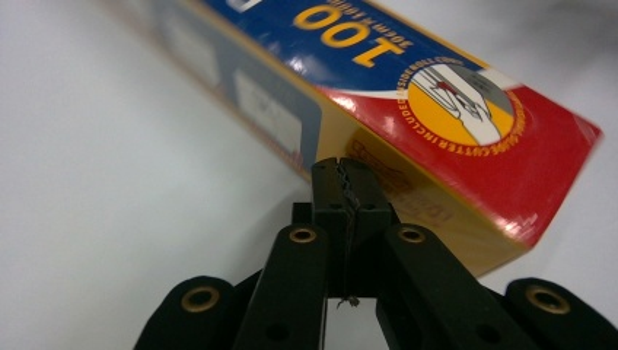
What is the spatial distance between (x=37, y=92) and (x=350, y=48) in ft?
0.528

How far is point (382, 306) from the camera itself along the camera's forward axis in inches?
2.95

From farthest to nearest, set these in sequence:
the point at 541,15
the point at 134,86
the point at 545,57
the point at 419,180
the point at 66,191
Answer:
the point at 541,15 > the point at 545,57 > the point at 134,86 > the point at 66,191 > the point at 419,180

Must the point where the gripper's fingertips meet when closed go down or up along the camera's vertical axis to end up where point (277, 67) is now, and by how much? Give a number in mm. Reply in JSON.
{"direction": "up", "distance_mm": 38}

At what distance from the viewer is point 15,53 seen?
0.172m

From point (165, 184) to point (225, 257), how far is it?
4.3cm

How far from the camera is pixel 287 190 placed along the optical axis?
137 millimetres

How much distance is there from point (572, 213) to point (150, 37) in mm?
230

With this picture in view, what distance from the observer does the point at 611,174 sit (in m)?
0.149

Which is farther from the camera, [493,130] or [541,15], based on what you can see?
[541,15]

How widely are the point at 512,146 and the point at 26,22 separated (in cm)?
25.7

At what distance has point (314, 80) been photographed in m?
0.091

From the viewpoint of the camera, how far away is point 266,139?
146 mm

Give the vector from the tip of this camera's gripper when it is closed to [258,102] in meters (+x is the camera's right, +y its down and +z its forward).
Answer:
(-0.028, -0.034, 0.002)

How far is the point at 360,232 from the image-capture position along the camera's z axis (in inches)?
3.01

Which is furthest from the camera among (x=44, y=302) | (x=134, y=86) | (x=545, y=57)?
(x=545, y=57)

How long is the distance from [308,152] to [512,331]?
7.6cm

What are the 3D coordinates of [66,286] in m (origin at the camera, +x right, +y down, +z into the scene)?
(-0.088, 0.040, 0.113)

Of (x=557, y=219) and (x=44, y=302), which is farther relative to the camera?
(x=557, y=219)

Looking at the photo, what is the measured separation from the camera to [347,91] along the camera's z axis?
0.316 ft

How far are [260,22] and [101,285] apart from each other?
107 mm

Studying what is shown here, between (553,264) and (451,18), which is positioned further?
(451,18)

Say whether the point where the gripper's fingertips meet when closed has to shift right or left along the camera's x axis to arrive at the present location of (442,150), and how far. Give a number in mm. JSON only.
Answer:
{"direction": "right", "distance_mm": 27}

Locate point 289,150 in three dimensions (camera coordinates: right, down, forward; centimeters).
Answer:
(-0.9, -1.0, 13.6)

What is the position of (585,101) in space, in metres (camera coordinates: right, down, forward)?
(0.153, -0.041, 0.174)

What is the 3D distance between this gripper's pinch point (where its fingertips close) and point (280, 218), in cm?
2.9

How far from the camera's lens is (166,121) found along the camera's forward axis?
0.153 m
